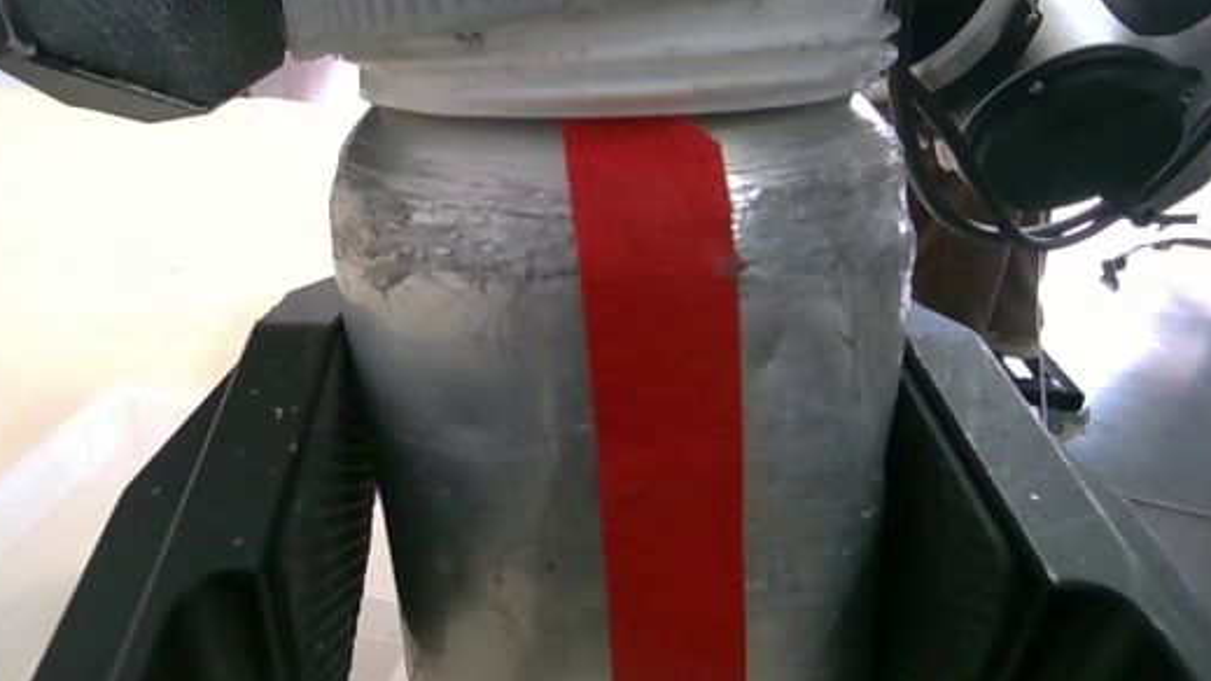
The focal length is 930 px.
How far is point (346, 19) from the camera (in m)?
0.065
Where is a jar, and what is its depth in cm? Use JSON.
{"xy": [619, 446], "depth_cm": 6.2}
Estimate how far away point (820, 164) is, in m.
0.062
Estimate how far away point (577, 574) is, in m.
0.066
